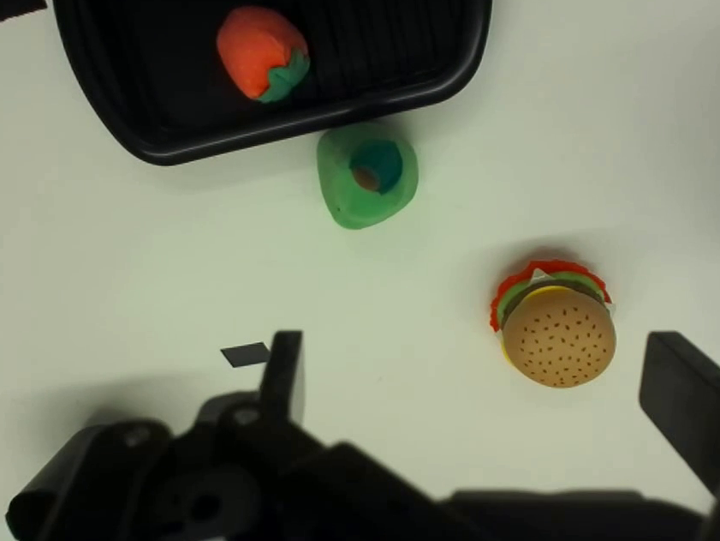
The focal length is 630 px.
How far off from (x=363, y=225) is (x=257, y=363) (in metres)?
0.173

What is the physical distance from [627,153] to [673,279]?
0.095 m

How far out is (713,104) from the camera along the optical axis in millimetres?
373

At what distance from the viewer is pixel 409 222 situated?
16.85 inches

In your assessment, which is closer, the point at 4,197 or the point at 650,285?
the point at 650,285

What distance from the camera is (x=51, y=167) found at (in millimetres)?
445

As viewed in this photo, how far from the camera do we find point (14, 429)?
557 millimetres

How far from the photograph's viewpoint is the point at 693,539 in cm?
8.0

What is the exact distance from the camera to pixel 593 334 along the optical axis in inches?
14.44

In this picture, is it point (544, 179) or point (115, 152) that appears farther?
point (115, 152)

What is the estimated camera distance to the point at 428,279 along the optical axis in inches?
17.49

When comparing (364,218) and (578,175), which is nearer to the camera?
(364,218)

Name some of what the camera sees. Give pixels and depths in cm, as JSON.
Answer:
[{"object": "sandwich", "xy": [558, 334], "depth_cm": 37.2}, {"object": "pear", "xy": [350, 197], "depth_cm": 35.1}, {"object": "strawberry", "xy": [256, 46], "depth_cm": 34.6}]

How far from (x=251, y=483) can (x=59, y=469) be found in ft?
1.412

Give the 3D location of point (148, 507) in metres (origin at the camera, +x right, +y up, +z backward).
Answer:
(-0.032, -0.035, -0.093)

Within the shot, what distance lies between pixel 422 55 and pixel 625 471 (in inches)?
13.82

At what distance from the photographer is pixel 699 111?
1.232 feet

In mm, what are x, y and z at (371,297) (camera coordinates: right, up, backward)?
(8, -20, -457)
